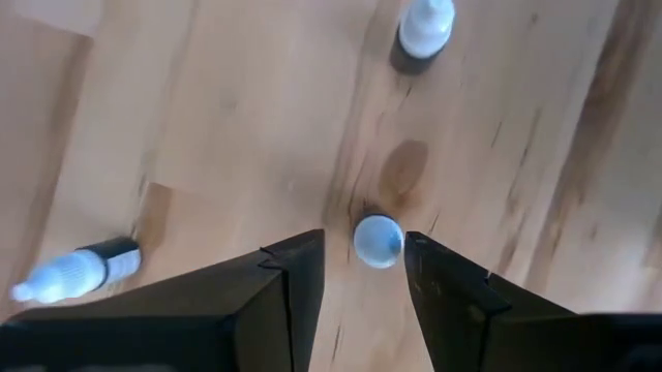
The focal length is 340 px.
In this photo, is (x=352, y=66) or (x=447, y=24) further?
(x=352, y=66)

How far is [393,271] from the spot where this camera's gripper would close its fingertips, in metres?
0.049

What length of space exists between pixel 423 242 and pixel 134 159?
13.7 centimetres

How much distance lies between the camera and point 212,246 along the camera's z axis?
0.509 feet

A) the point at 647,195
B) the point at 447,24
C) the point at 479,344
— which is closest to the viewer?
the point at 479,344

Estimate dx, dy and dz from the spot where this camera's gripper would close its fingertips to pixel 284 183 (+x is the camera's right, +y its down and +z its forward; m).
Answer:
(-0.034, -0.020, 0.043)

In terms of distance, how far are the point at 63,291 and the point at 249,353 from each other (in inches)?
4.59

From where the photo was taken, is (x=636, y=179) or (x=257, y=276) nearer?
(x=257, y=276)

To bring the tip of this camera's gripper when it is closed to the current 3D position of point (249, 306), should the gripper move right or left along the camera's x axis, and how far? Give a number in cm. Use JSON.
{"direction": "left", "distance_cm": 2.4}

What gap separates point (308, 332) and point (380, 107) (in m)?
0.102

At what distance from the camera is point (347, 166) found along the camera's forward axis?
0.493ft

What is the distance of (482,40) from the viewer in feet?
0.475

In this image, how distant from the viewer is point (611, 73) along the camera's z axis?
142 mm

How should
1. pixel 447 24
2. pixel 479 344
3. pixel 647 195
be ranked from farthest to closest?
pixel 647 195, pixel 447 24, pixel 479 344

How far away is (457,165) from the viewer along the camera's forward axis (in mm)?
148

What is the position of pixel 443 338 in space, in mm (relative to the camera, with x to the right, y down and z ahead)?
(25, 35, 77)

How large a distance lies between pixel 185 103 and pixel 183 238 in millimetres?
62

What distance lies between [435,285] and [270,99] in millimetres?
109

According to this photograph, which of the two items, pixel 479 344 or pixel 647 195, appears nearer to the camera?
pixel 479 344

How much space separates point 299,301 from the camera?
67 millimetres

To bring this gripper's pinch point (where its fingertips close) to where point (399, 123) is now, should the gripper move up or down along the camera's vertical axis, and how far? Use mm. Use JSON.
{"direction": "up", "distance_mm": 47}

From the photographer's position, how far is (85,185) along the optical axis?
15.8cm

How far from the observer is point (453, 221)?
0.149 metres

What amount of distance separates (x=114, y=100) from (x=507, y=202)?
0.186 metres

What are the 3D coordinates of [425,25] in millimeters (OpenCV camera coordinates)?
(28, -52, 106)

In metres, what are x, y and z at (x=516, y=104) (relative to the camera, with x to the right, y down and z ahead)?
(0.079, -0.036, 0.145)

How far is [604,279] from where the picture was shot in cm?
14.6
